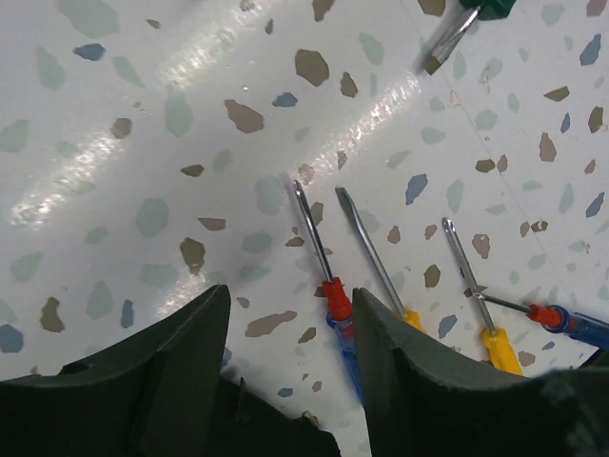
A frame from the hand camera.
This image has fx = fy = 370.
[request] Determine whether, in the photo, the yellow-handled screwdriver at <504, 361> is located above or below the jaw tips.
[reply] Below.
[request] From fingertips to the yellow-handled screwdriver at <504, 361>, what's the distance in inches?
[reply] About 7.6 inches.
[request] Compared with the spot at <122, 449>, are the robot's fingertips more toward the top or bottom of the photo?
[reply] Top.
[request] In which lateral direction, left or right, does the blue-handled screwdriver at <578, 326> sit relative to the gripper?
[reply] Right.
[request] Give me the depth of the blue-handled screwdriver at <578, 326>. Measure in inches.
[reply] About 10.5 inches.
